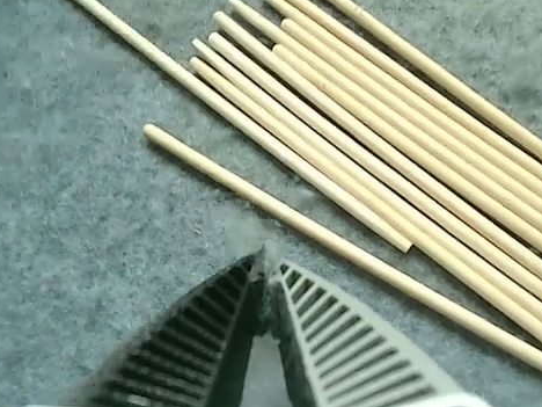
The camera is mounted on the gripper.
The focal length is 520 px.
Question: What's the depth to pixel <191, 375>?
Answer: It's about 9.1 cm away.

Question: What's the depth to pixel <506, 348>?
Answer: It's about 16.8 cm away.

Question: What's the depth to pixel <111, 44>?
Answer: It's about 23.0 cm away.

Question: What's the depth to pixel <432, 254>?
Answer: It's about 18.0 cm away.

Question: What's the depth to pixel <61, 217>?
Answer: It's about 20.9 cm away.

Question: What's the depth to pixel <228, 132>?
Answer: It's about 20.9 cm away.

